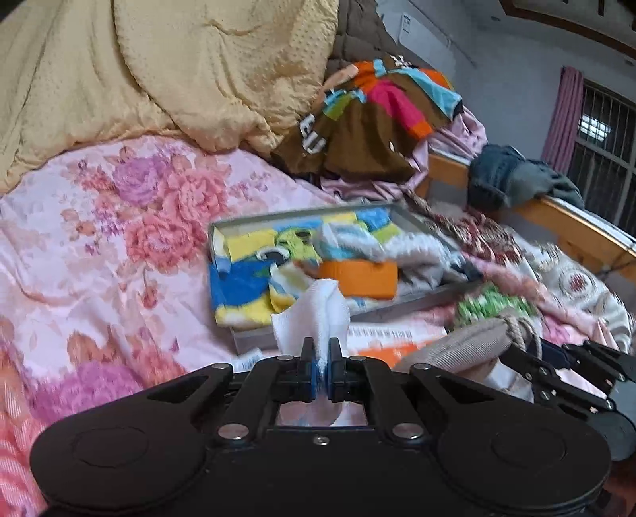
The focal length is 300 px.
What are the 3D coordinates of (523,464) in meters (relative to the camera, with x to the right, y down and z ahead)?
(0.041, 0.038, 0.040)

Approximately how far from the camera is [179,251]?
0.42 metres

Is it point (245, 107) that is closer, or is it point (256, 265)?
point (256, 265)

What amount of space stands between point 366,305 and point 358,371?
0.22 metres

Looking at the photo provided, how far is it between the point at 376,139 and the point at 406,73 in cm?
25.2

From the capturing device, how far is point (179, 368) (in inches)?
8.73

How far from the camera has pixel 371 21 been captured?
0.68 meters

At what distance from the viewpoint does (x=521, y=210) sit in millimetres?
510

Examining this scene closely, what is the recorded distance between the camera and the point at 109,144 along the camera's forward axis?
1.490ft

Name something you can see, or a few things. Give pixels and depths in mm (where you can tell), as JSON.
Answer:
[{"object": "orange roll", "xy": [359, 278], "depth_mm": 327}, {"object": "bed", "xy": [99, 254], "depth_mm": 353}, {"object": "white cloth", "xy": [313, 313]}]

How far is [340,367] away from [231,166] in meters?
0.59

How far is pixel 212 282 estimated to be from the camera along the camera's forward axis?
1.033 feet

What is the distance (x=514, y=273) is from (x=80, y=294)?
2.001 feet

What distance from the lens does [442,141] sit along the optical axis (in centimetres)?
63.5

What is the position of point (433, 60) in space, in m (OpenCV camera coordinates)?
(0.737, -1.412, 1.487)

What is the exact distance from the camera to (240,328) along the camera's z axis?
0.28 meters

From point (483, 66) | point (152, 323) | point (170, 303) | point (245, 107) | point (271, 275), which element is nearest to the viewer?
point (152, 323)

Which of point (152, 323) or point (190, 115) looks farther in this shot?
point (190, 115)
